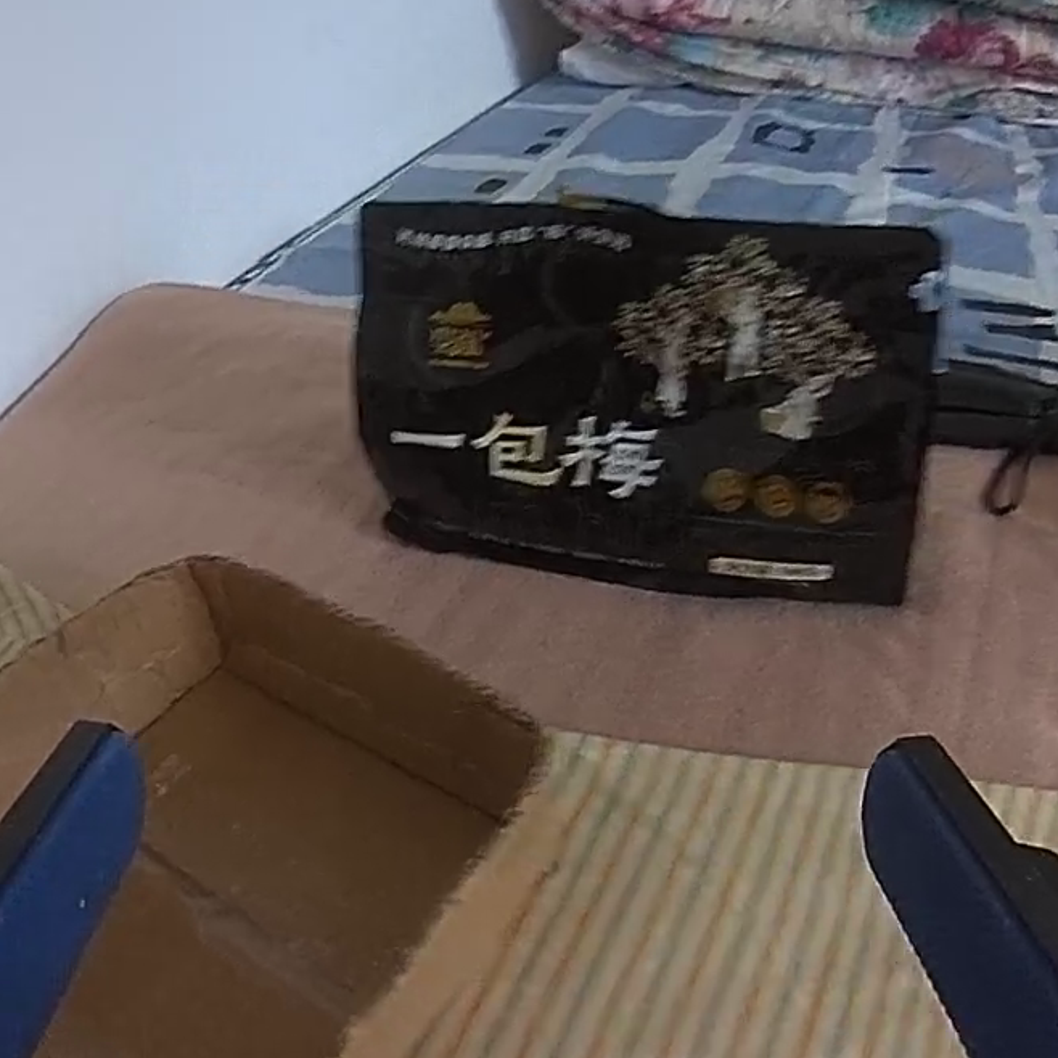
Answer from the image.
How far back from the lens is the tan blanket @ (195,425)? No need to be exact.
542 mm

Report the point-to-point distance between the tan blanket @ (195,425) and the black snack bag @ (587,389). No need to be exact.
255 mm

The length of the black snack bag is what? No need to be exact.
229 mm

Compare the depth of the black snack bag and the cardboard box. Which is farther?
the black snack bag

